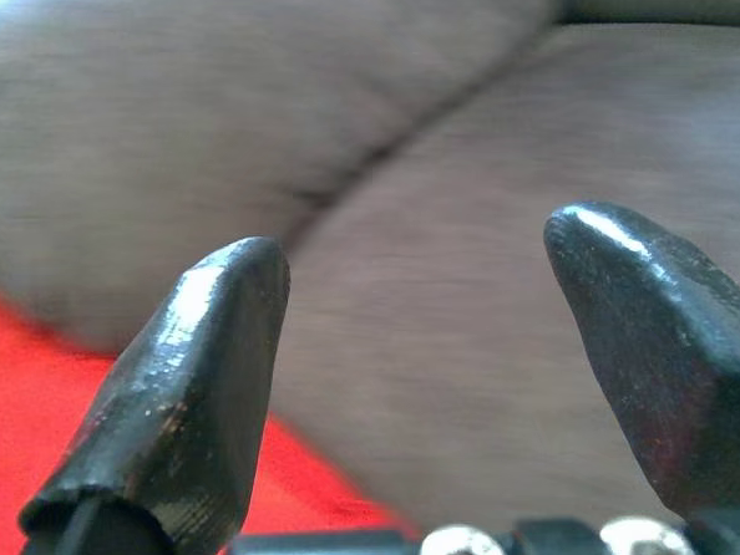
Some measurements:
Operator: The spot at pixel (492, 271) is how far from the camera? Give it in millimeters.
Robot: approx. 272 mm
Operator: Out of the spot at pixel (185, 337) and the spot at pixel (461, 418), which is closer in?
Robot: the spot at pixel (185, 337)
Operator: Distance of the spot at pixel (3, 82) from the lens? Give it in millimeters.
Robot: approx. 259 mm
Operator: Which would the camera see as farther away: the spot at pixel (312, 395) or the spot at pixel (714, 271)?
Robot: the spot at pixel (312, 395)
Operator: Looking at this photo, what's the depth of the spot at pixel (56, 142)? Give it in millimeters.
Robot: approx. 250 mm
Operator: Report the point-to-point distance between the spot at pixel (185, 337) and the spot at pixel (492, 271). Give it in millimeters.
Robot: approx. 228 mm
